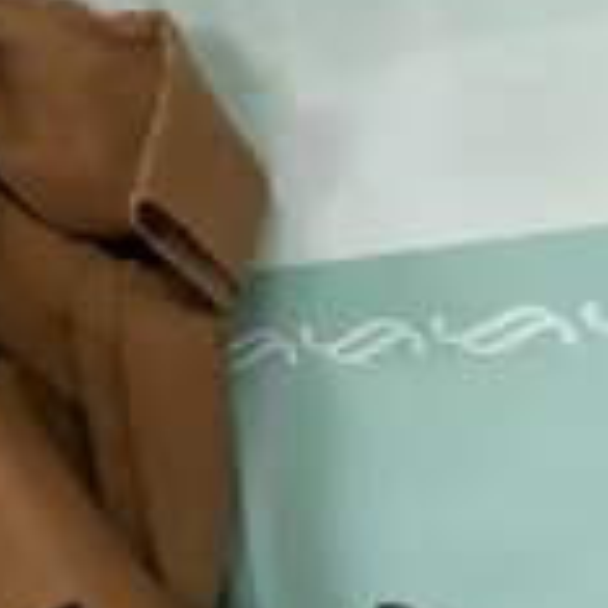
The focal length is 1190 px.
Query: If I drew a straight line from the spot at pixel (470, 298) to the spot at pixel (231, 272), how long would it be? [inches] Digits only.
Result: 2
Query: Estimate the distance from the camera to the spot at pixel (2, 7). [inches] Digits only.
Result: 12
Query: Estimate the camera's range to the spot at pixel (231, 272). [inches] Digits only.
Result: 11
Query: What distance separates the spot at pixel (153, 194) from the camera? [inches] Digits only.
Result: 10
